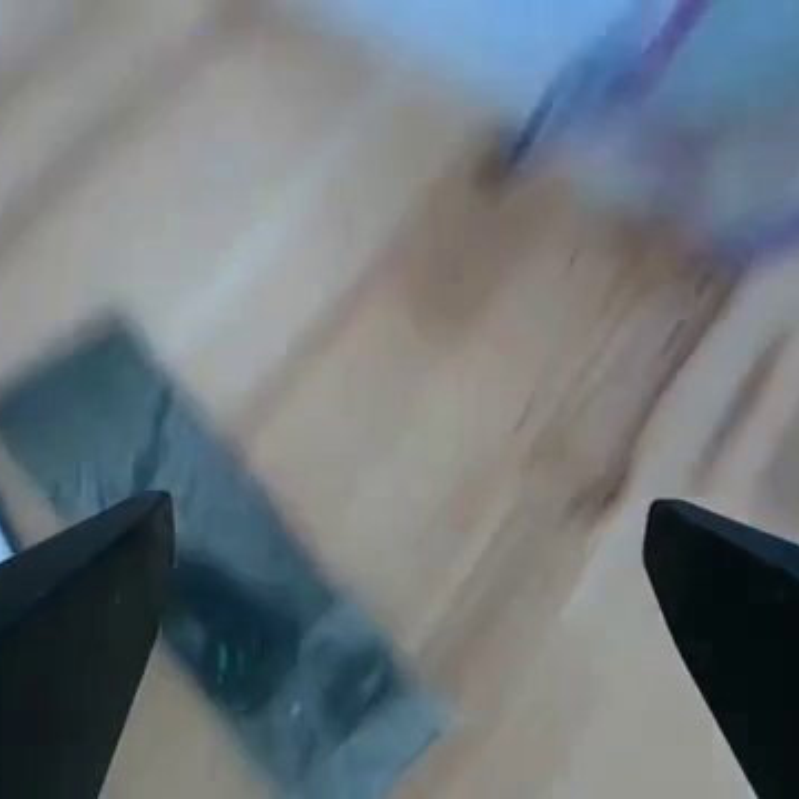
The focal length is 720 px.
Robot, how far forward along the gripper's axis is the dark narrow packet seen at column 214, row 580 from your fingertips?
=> It's 13 centimetres.
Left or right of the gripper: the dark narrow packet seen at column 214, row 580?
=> Should be left.
